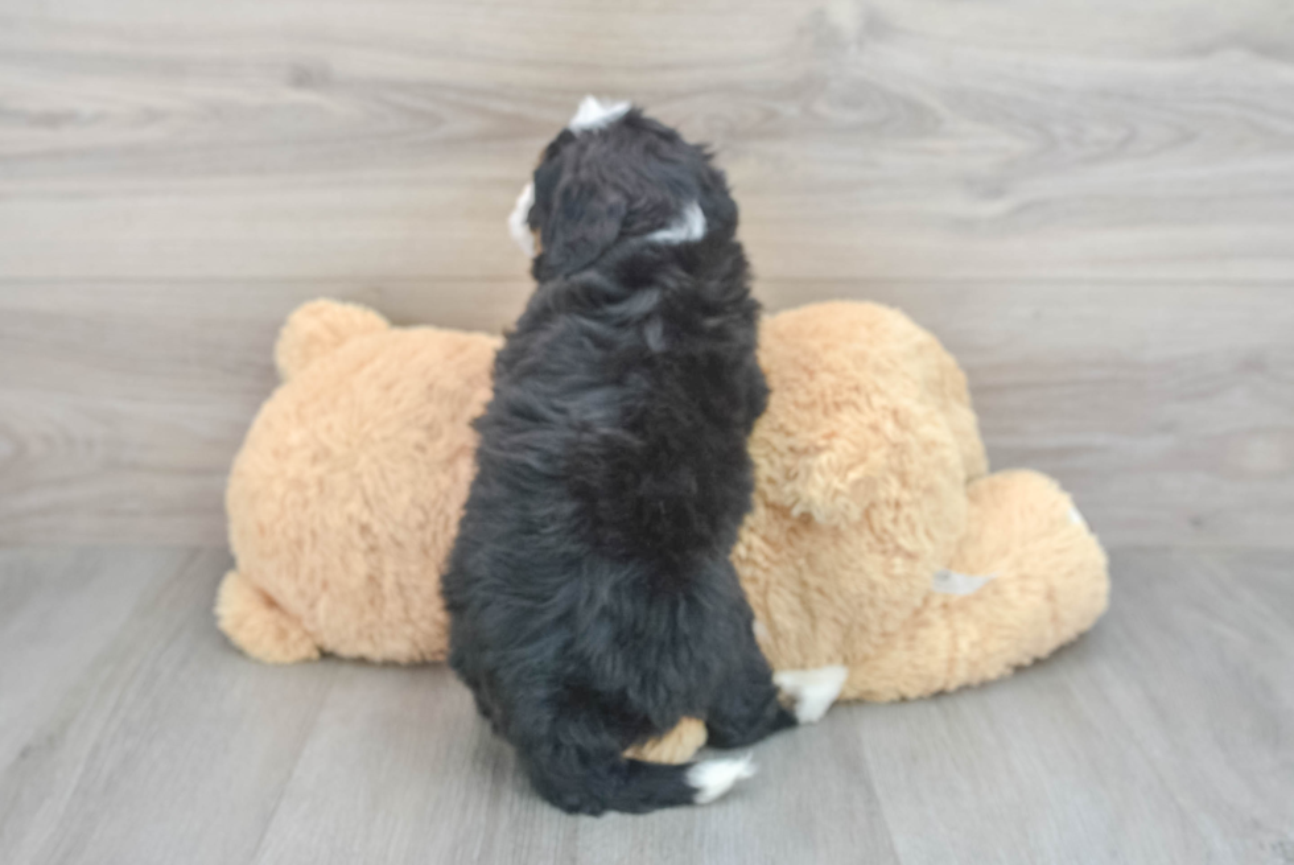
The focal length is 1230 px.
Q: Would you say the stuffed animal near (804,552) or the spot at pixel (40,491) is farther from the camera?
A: the spot at pixel (40,491)
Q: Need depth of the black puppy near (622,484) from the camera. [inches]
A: ~22.5 inches
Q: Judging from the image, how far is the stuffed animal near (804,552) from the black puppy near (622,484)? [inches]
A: ~5.3 inches
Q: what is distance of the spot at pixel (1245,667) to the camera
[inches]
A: ~28.8 inches
